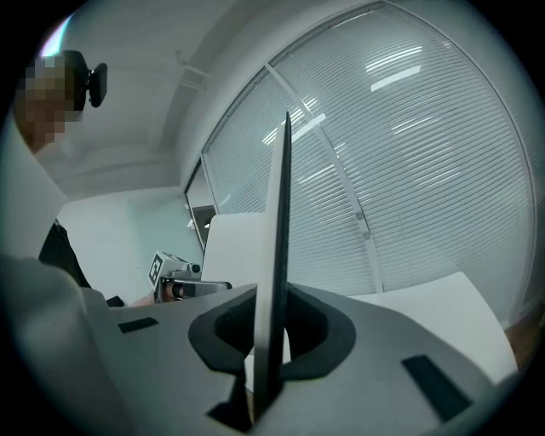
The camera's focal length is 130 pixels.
From the look of it, point (314, 187) is 74 centimetres from the camera.
The z-distance from the camera to point (324, 224) is 73 centimetres.
From the lens, point (247, 147) is about 103 centimetres away.
The z-distance from the camera to point (204, 141) is 133 centimetres.
As the crow flies, point (385, 176) to point (247, 147) is 102 centimetres.
The direct distance between point (324, 224) and point (204, 141) works out to 160 centimetres.
The z-distance from the camera to point (385, 176) is 51 centimetres.
